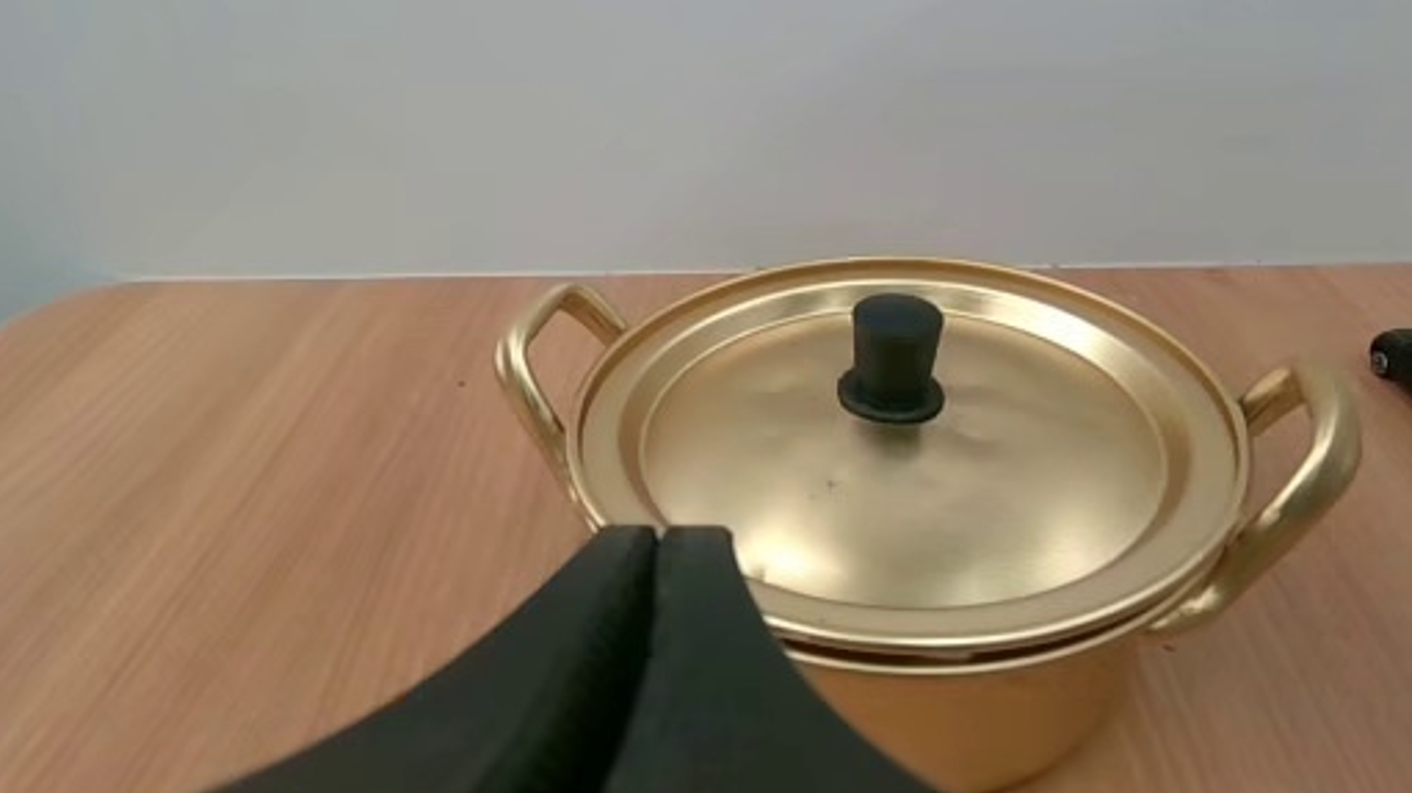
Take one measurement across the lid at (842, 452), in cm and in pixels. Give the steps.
Real span ≈ 16.2 cm
Edge pixels: (570, 436), (1243, 476)
Span in pixels = sqrt((1243 - 570)^2 + (476 - 436)^2) = 674 px
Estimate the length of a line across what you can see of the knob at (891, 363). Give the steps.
Real span ≈ 3.2 cm
Edge pixels: (891, 294), (891, 424)
Span in pixels = 424 - 294 = 130 px
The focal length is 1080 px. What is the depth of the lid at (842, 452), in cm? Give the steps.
Depth = focal length * real span / span in pixels = 1080 * 16.2 / 674 = 26.0 cm
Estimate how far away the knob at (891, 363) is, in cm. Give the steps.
Depth = focal length * real span / span in pixels = 1080 * 3.2 / 130 = 26.6 cm
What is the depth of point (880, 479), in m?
0.248
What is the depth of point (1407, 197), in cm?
48.3
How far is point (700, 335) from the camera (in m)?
0.313
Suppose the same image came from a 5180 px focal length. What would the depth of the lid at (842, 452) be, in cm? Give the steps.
Depth = focal length * real span / span in pixels = 5180 * 16.2 / 674 = 124.5 cm
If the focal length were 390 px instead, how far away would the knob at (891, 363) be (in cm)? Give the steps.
Depth = focal length * real span / span in pixels = 390 * 3.2 / 130 = 9.6 cm
